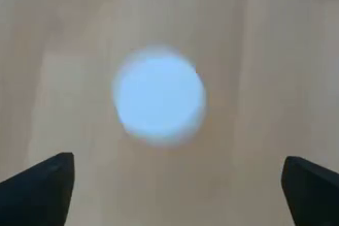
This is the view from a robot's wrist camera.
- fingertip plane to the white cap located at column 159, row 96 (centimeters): 6
